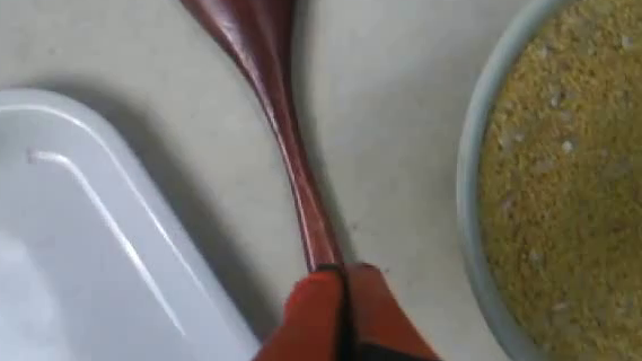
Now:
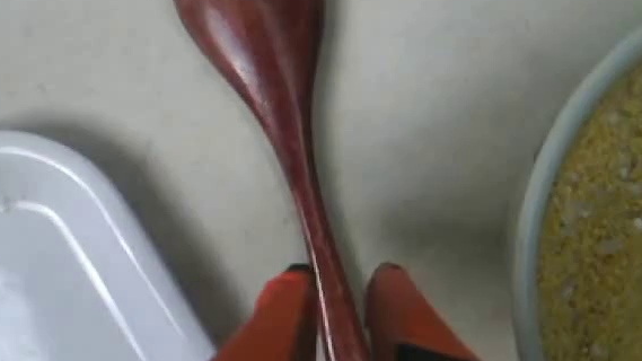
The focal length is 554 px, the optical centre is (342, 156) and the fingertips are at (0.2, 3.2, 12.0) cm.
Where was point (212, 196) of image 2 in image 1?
[207, 145]
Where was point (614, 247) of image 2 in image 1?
[547, 167]
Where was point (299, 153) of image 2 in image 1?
[281, 103]
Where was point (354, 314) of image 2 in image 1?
[335, 245]
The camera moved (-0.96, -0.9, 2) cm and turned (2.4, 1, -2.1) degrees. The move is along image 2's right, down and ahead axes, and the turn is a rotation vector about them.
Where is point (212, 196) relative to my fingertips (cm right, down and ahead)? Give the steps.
Same point in image 1: (207, 145)
Lens distortion: small
Corrected for the turn = (207, 145) rotated by (-2.4, -1, 2.1) degrees = (197, 163)
Disparity in y = 163 - 196 = -33 px
Pixels from centre = 163 - 156 = 7 px
Depth = (focal length × move down - pixels from centre × move ahead) / disparity = (554 × (-0.9) - 7 × 2) / (-33) = (-498.6 - 14) / (-33) = -512.6 / (-33) = 15.5 cm
Right of the camera = (x - centre x) × depth / focal length = (212 - 342) × 15.5 / 554 = -3.6 cm
Down from the camera = (y - centre y) × depth / focal length = (196 - 156) × 15.5 / 554 = 1.1 cm
From the fingertips = (right, down, depth) - fingertips = (-3.6, 1.1, 15.5) - (0.2, 3.2, 12.0) = (-3.8, -2.1, 3.5) cm
Would closing now pinch that exact spot? no
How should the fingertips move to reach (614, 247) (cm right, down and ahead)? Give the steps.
Same point in image 1: (547, 167)
Lens distortion: small
Corrected for the turn = (547, 167) rotated by (-2.4, -1, 2.1) degrees = (536, 197)
Disparity in x = 536 - 614 = -78 px
Pixels from centre = 536 - 342 = 194 px
Depth = (focal length × move right - pixels from centre × move ahead) / disparity = (554 × (-0.96) - 194 × 2) / (-78) = (-531.84 - 388) / (-78) = -919.84 / (-78) = 11.8 cm
Right of the camera = (x - centre x) × depth / focal length = (614 - 342) × 11.8 / 554 = 5.8 cm
Down from the camera = (y - centre y) × depth / focal length = (247 - 156) × 11.8 / 554 = 1.9 cm
From the fingertips = (right, down, depth) - fingertips = (5.8, 1.9, 11.8) - (0.2, 3.2, 12.0) = (5.6, -1.3, -0.2) cm
Would closing now pinch that exact spot? no
